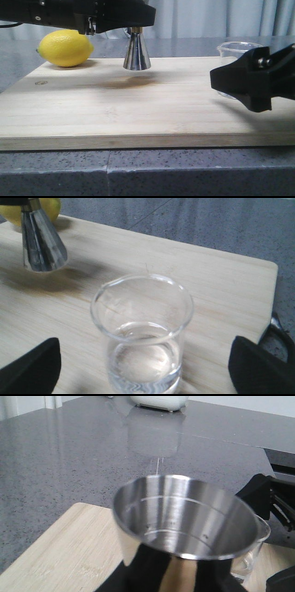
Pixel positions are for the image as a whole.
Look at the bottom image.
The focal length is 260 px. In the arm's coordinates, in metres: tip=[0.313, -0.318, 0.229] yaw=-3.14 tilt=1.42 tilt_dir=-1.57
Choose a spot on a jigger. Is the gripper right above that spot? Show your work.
Jigger: pixel (184, 535)
Spot straight below the gripper: (170, 573)
Offset right in the image ≈ 0.004 m
Offset up in the image ≈ 0.001 m
Image right, in the arm's axes = (cos(yaw), sin(yaw)) = (cos(-3.14), sin(-3.14)) = (-1.000, -0.002)
Image up, in the arm's axes = (-sin(yaw), cos(yaw)) = (0.002, -1.000)
Move = offset right × image right + offset up × image up = 0.004 × (-1.000, -0.002) + 0.001 × (0.002, -1.000) = (-0.004, -0.001) m
Target = tip + move = (0.313, -0.318) + (-0.004, -0.001) = (0.309, -0.319) m
Length of the move = √((-0.004)² + (-0.001)²) = 0.004 m
Lined up (within 0.02 m)? 0.004 < 0.02, so yes
